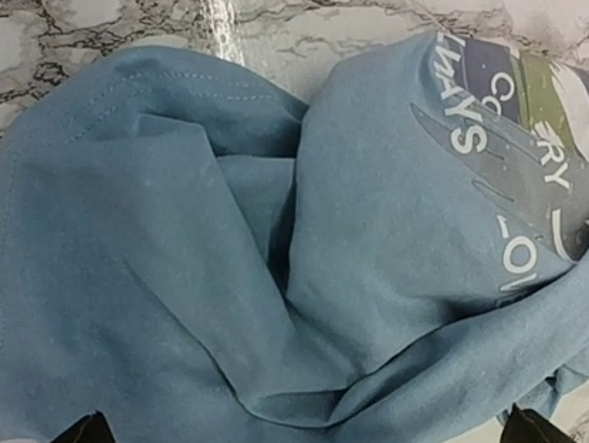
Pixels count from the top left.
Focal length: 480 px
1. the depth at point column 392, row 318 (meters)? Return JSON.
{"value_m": 0.150}
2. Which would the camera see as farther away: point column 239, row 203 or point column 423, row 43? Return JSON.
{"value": "point column 423, row 43"}
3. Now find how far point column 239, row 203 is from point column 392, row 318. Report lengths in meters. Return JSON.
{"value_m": 0.061}
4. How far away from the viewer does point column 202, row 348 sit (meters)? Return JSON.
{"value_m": 0.162}
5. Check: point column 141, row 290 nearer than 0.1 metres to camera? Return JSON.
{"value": false}
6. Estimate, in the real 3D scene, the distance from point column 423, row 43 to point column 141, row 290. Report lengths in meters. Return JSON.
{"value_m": 0.132}
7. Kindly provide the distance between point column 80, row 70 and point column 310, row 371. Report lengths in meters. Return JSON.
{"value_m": 0.130}
